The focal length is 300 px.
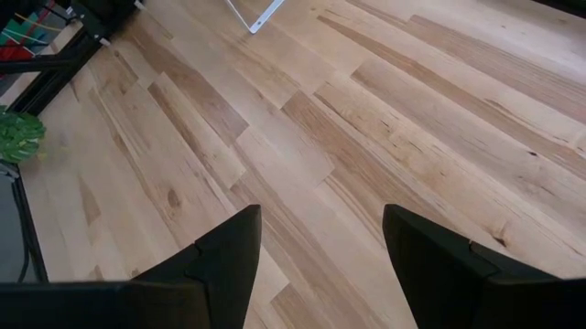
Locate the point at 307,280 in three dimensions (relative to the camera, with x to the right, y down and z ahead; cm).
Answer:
(0.9, 12.5, 31.9)

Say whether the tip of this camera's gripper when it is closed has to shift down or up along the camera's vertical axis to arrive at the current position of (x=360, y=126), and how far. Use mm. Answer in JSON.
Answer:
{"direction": "up", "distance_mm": 63}

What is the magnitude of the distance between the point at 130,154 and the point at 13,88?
0.516 metres

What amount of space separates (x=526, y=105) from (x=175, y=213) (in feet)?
1.435

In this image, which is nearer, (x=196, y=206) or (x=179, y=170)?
(x=196, y=206)

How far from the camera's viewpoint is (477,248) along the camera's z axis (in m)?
0.070

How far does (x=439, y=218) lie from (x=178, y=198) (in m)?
0.336

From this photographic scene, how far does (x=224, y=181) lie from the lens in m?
0.401

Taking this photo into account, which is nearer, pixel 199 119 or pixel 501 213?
pixel 501 213

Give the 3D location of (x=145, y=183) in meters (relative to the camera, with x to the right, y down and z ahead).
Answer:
(-0.237, 0.029, 0.455)

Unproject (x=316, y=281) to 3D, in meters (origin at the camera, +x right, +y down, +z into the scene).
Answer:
(0.018, 0.125, 0.315)

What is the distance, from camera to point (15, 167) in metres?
0.601

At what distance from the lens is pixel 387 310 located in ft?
0.923

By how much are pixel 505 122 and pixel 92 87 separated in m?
0.706

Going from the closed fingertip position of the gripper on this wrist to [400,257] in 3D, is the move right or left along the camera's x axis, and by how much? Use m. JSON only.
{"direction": "right", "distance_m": 0.021}

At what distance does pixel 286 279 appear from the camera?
328mm

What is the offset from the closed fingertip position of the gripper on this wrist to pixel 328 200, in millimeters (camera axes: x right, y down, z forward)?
(23, 23, 229)

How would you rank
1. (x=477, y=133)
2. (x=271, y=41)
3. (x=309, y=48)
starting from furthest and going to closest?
1. (x=271, y=41)
2. (x=309, y=48)
3. (x=477, y=133)

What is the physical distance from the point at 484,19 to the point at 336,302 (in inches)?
13.93

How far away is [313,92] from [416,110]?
13.1 cm

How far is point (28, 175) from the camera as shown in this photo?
22.99 inches

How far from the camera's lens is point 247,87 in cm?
43.9

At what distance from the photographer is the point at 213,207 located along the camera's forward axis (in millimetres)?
393

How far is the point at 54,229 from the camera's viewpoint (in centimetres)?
50.2

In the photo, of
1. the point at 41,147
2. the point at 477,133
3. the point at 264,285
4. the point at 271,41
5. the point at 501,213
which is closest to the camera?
the point at 501,213

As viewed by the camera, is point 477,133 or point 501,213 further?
point 477,133

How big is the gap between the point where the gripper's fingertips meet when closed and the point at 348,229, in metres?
0.221
